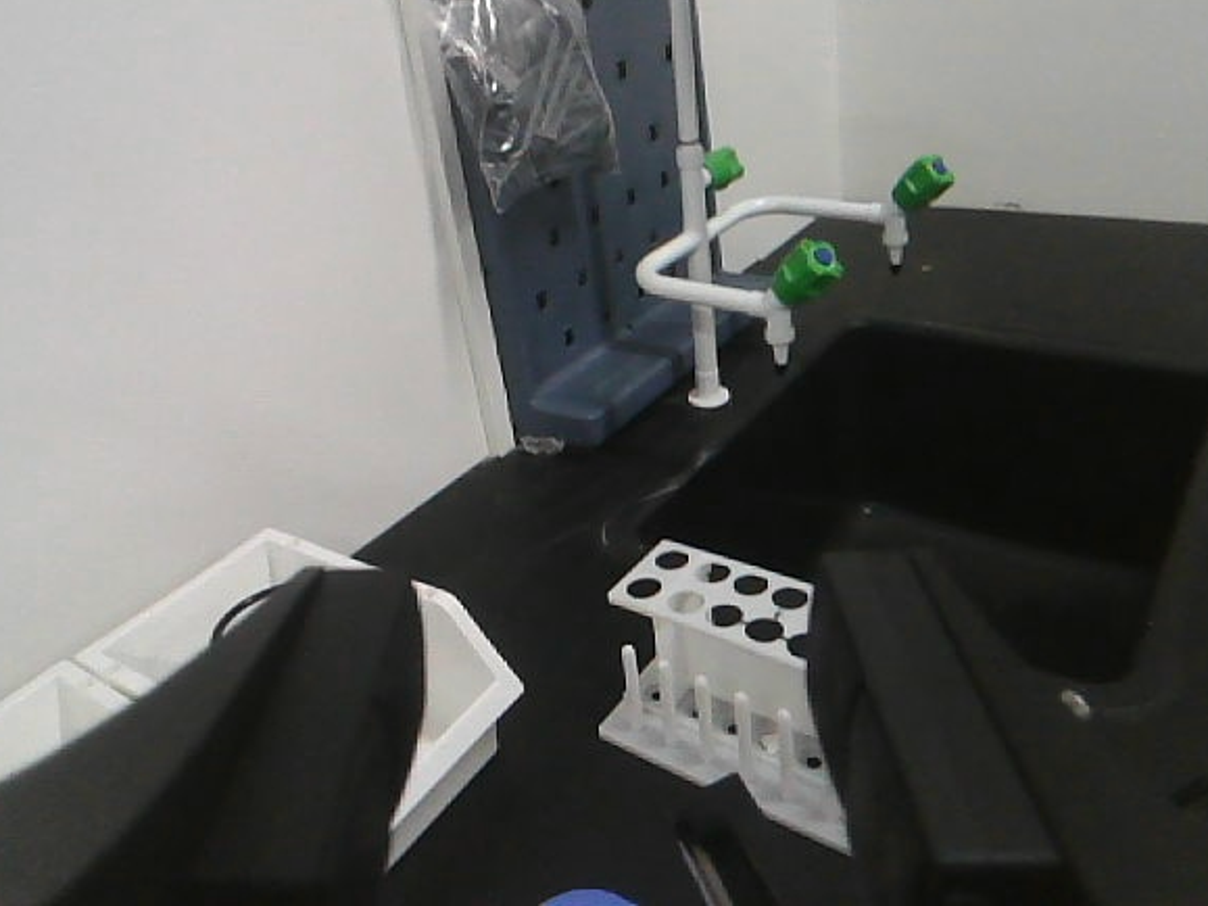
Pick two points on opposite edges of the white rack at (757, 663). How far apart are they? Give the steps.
Physical size ≈ 14.1 cm
Edge pixels: (700, 784), (797, 581)
Size in the image = √((797 − 700)² + (784 − 581)²) = 225 px
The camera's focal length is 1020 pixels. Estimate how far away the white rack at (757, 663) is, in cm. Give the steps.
Depth = focal length × physical size / size in the image = 1020 × 14.1 / 225 = 63.9 cm
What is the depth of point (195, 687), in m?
0.086
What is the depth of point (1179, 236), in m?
1.372
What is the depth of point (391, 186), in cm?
89.9
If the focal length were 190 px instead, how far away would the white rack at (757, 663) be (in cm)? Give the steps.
Depth = focal length × physical size / size in the image = 190 × 14.1 / 225 = 11.9 cm
